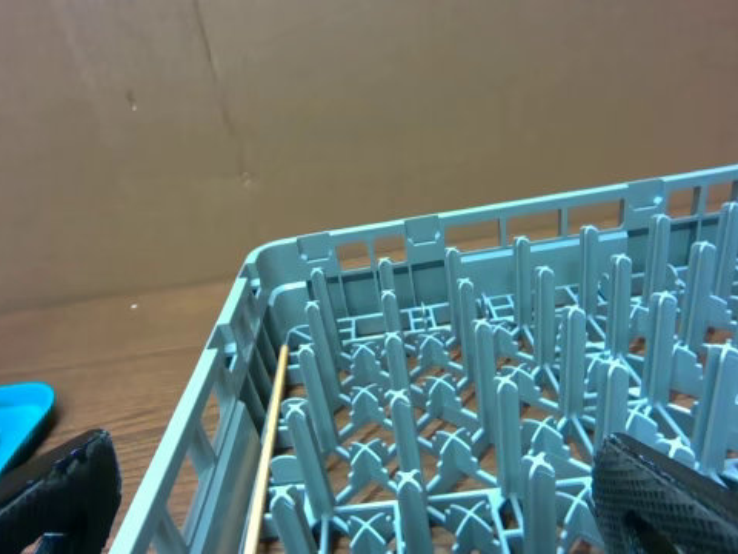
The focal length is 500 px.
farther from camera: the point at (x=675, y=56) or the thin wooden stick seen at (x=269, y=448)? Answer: The point at (x=675, y=56).
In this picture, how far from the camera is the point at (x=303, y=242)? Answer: 0.438 m.
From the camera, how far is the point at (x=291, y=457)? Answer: 0.300 m.
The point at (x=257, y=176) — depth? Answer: 0.592 m.
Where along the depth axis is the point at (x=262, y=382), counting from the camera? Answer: 0.375 m.
